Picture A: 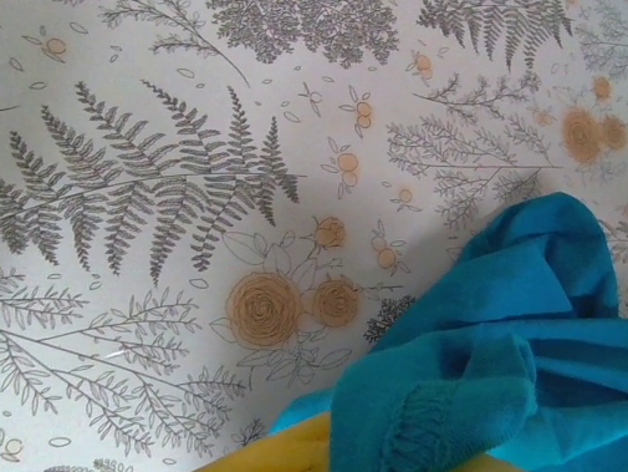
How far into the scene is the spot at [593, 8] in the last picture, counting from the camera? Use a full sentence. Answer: Seen from the camera, the spot at [593, 8] in the last picture lies at a depth of 15.9 in.
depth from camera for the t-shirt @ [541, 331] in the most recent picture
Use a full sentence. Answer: Measured from the camera, the t-shirt @ [541, 331] in the most recent picture is 10.2 in away.
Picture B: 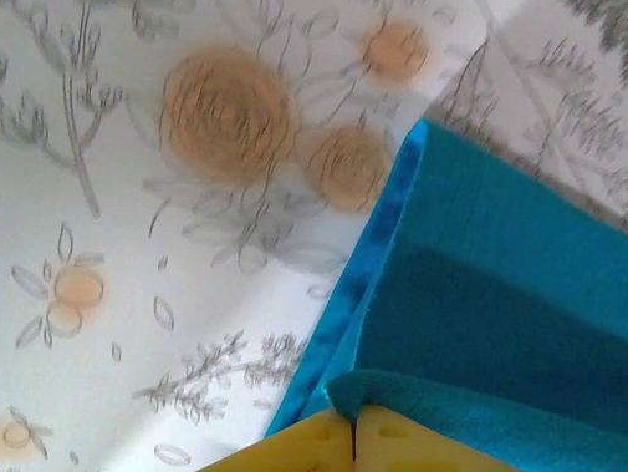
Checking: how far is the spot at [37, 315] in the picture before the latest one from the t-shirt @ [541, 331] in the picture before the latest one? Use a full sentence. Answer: The vector from the spot at [37, 315] in the picture before the latest one to the t-shirt @ [541, 331] in the picture before the latest one has a length of 9.9 in.
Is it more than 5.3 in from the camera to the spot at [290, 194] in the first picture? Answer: Yes
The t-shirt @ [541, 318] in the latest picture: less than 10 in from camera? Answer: Yes
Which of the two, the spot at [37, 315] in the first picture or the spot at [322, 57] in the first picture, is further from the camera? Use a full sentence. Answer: Between the spot at [37, 315] in the first picture and the spot at [322, 57] in the first picture, the one lying at greater depth is the spot at [322, 57] in the first picture.
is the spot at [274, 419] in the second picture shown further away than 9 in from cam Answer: No
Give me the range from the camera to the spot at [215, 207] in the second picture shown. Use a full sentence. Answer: The depth at the spot at [215, 207] in the second picture shown is 5.8 in.
